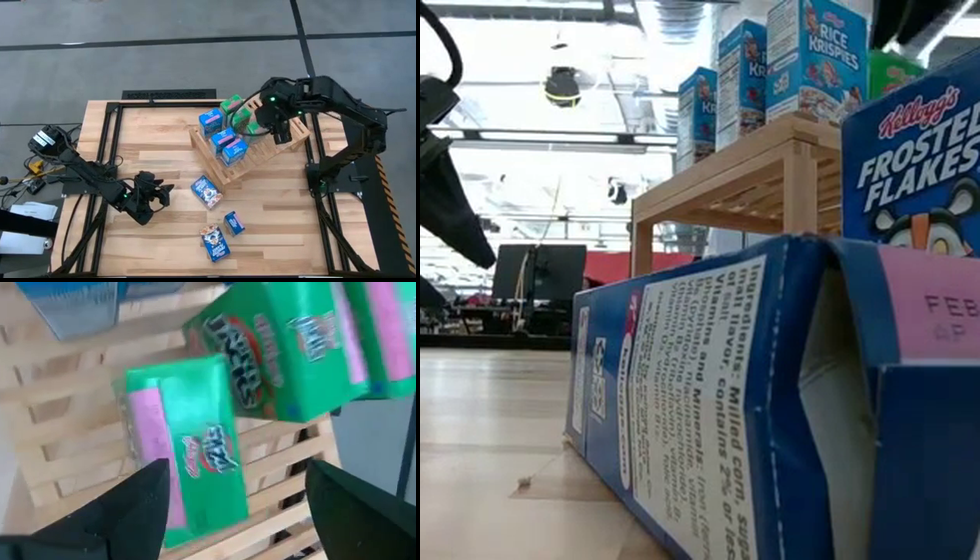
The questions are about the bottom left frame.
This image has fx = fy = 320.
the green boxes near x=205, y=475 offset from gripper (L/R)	left: 1 cm
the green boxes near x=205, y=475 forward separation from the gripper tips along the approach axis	2 cm
